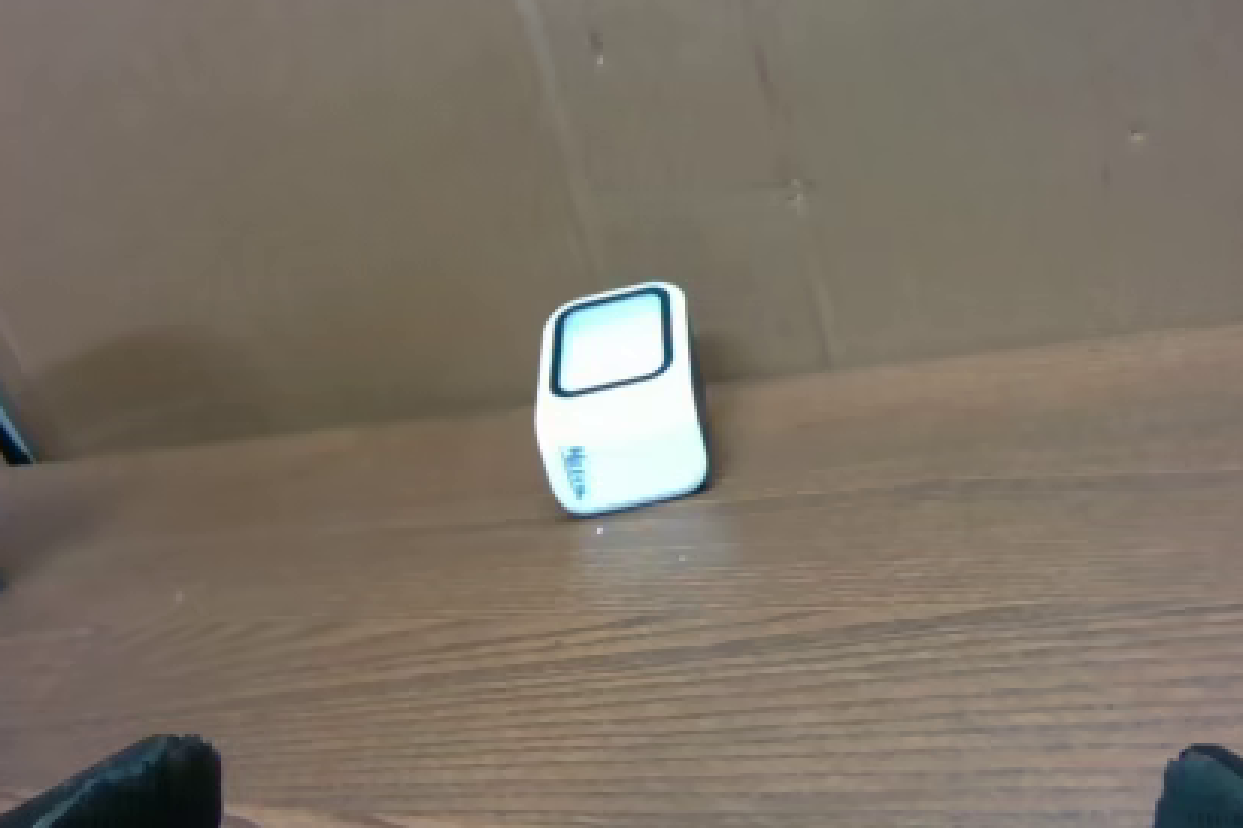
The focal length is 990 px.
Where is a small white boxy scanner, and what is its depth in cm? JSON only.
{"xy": [623, 398], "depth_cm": 53.3}
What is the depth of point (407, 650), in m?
0.480
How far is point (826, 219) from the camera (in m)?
0.611
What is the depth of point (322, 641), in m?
0.507
